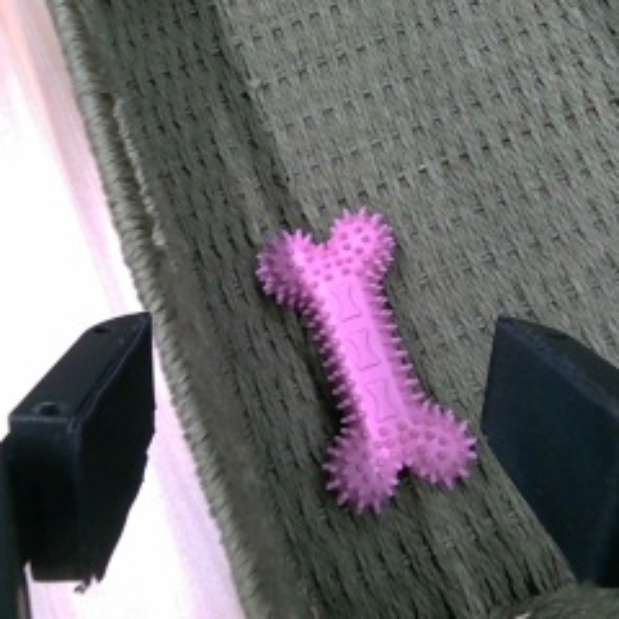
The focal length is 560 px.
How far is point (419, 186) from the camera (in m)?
0.26
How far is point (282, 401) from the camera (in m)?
0.25
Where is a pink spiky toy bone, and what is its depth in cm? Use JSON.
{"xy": [364, 362], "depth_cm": 21.9}
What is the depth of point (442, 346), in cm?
24.7
